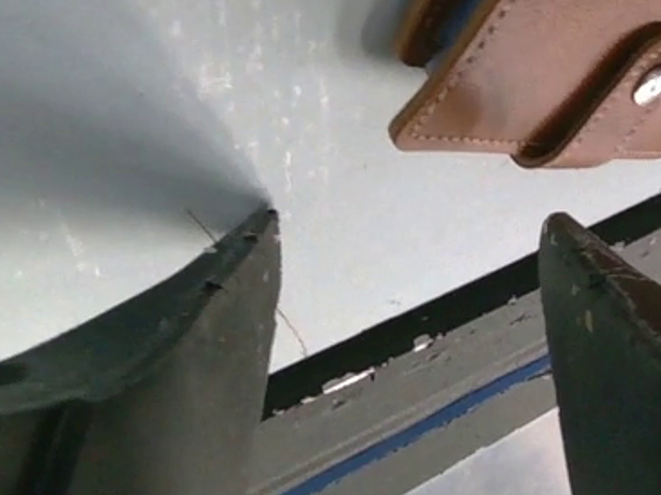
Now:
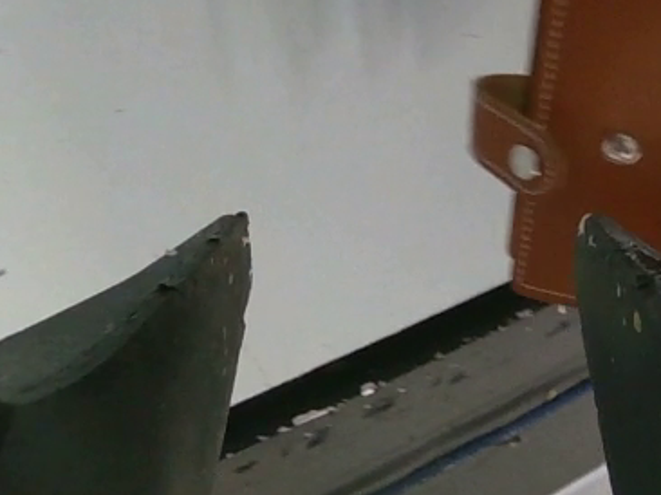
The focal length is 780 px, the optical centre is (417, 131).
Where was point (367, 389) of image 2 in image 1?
[420, 343]
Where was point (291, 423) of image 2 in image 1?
[318, 390]
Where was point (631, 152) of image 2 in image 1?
moved
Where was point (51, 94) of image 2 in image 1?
out of view
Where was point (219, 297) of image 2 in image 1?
on the gripper
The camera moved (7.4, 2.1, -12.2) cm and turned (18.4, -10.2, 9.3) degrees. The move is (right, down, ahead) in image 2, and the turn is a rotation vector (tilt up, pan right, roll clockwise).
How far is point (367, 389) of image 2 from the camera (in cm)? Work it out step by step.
Match in image 1: (420, 343)
Lens distortion: small
Without the rotation = (420, 343) rotated by (-18.4, 10.2, -9.3) degrees = (637, 641)
Parallax in x = 637 − 367 = 270 px
Pixels from centre = 637 − 417 = 220 px
Depth = (focal length × move right − pixels from centre × move ahead) ÷ parallax = (780 × 7.4 − 220 × (-12.2)) ÷ 270 = (5772 − (-2684)) ÷ 270 = 8456 ÷ 270 = 31.3 cm
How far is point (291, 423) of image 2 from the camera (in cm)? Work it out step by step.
Match in image 1: (318, 390)
Lens distortion: small
Without the rotation = (318, 390) rotated by (-18.4, 10.2, -9.3) degrees = (527, 716)
Parallax in y = 716 − 423 = 293 px
Pixels from centre = 716 − 131 = 585 px
Depth = (focal length × move down − pixels from centre × move ahead) ÷ parallax = (780 × 2.1 − 585 × (-12.2)) ÷ 293 = (1638 − (-7137)) ÷ 293 = 8775 ÷ 293 = 29.9 cm
